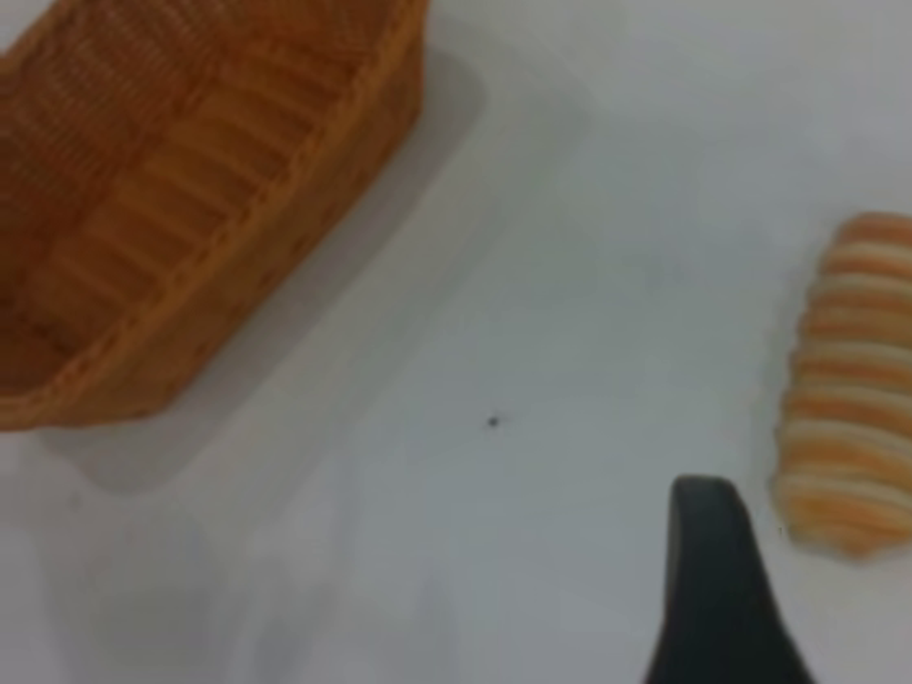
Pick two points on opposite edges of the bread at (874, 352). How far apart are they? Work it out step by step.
Actual size ≈ 14.0 cm
Edge pixels: (845, 553), (895, 215)
Size in pixels = √((895 − 845)² + (553 − 215)²) = 342 px
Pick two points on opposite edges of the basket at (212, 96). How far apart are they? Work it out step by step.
Actual size ≈ 18.0 cm
Edge pixels: (32, 29), (291, 268)
Size in pixels = √((291 − 32)² + (268 − 29)²) = 352 px
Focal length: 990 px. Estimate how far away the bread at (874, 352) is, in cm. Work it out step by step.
Depth = focal length × actual size / size in pixels = 990 × 14.0 / 342 = 40.5 cm
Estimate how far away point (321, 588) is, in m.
0.435
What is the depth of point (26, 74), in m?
0.507
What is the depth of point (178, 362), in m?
0.467
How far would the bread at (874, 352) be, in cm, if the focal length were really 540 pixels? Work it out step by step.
Depth = focal length × actual size / size in pixels = 540 × 14.0 / 342 = 22.1 cm
